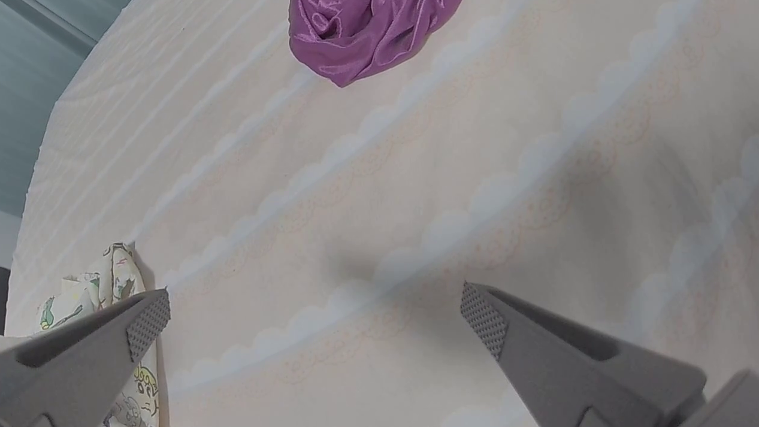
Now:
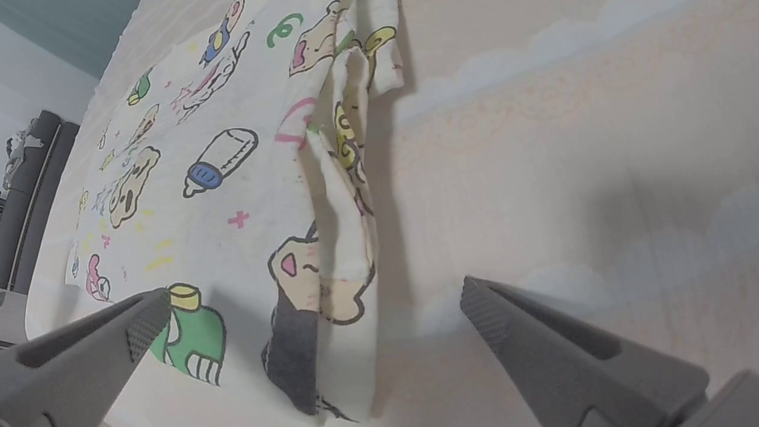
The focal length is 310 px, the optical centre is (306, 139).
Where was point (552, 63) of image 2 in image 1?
[225, 380]
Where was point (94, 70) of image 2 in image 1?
[11, 208]
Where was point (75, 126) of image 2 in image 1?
[3, 270]
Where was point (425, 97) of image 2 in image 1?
[181, 383]
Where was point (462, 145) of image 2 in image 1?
[194, 416]
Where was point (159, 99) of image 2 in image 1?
hidden
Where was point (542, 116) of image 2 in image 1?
[220, 410]
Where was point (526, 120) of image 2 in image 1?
[214, 410]
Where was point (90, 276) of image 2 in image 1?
out of view
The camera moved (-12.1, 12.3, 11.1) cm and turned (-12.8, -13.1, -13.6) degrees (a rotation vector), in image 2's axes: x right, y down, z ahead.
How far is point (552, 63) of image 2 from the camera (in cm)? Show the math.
In image 1: (225, 380)
Lens distortion: too large to triangulate
Depth by eye: about 8.6 cm
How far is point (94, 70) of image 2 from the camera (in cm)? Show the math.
In image 1: (11, 208)
Lens distortion: too large to triangulate
Depth by eye: about 205.7 cm
